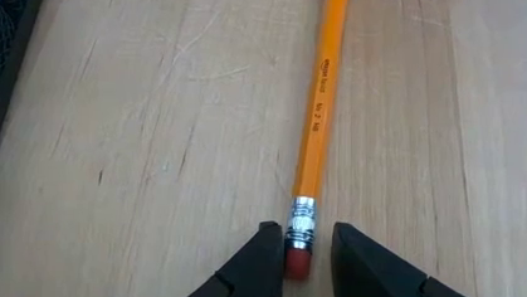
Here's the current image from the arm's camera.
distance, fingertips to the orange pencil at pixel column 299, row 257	1.5 cm.
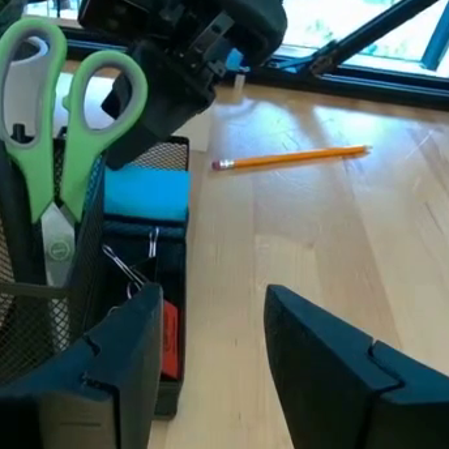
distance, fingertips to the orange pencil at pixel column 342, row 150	40.3 cm.
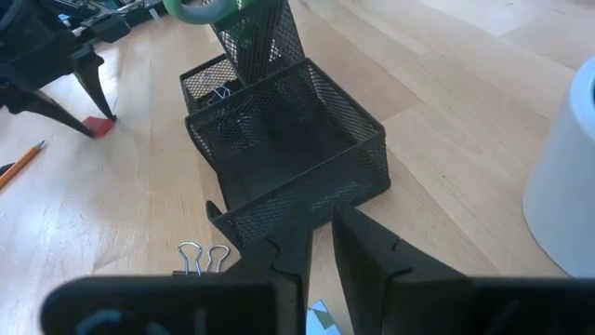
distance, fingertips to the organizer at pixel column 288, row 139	15.0 cm.
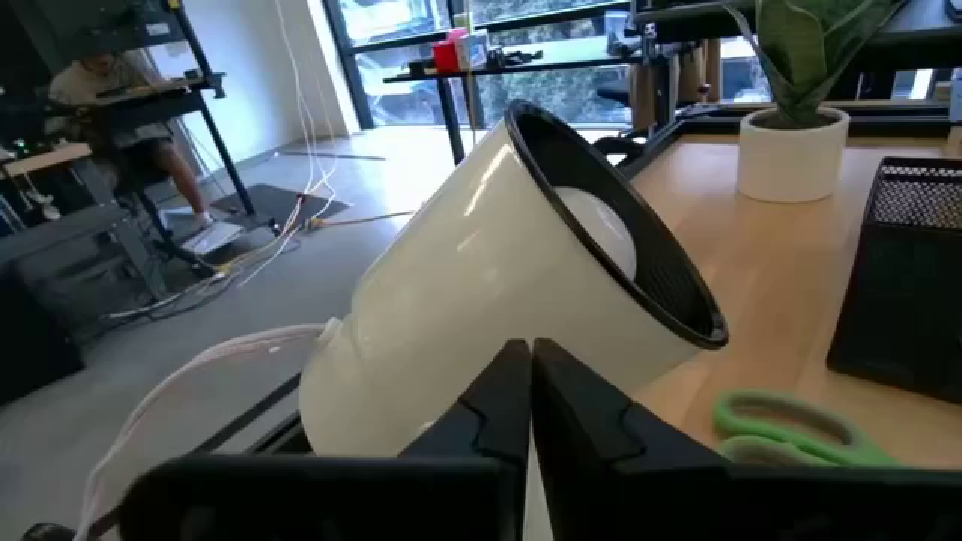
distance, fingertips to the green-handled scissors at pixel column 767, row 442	21.2 cm.
